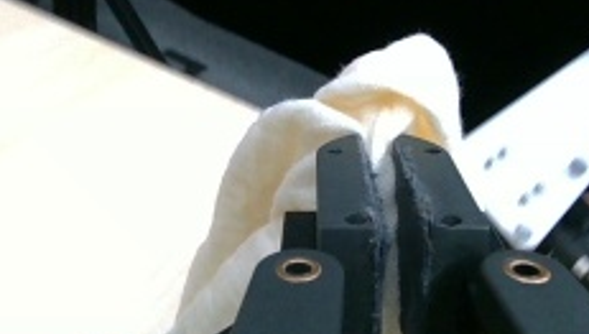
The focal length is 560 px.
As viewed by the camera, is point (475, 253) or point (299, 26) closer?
point (475, 253)

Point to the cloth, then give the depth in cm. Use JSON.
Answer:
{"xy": [299, 149], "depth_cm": 12.5}

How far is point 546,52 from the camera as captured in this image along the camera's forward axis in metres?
1.027

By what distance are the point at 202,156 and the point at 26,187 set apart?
0.105 m

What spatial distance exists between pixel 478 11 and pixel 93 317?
0.980 meters

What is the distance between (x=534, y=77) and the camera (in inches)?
41.83

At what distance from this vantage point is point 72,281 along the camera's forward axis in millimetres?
286

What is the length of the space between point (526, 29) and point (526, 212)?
3.091ft

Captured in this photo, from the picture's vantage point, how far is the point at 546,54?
3.375ft

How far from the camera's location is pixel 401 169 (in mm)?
97

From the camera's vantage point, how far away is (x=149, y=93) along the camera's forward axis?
0.413 metres

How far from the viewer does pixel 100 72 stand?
1.378 feet

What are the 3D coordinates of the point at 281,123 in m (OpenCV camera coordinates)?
(-0.003, -0.010, 0.126)

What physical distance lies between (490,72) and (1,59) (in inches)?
36.64

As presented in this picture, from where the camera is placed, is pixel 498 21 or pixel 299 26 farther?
pixel 299 26

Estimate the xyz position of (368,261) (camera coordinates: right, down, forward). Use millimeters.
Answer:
(11, 14, 81)

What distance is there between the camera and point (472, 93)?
113.9cm

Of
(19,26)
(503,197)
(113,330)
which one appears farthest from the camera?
(19,26)
